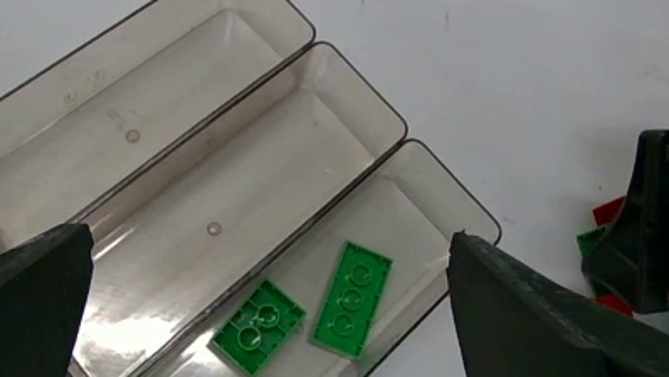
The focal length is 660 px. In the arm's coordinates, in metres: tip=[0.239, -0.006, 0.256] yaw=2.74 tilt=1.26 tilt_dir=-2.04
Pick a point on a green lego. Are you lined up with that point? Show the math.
Green lego: at (357, 283)
Spot straight below the gripper: (204, 355)
Error right in the picture ~ 0.087 m
Error up in the picture ~ 0.043 m
Picture right, in the arm's axes = (cos(yaw), sin(yaw)) = (cos(2.74), sin(2.74)) = (-0.920, 0.391)
Picture up, in the arm's axes = (-sin(yaw), cos(yaw)) = (-0.391, -0.920)
Move = error right * picture right + error up * picture up = 0.087 * (-0.920, 0.391) + 0.043 * (-0.391, -0.920) = (-0.097, -0.006) m
Target = tip + move = (0.239, -0.006) + (-0.097, -0.006) = (0.142, -0.012) m
Distance to move = sqrt((-0.097)**2 + (-0.006)**2) = 0.097 m
Lined up (within 0.02 m)? 0.097 >= 0.02, so no
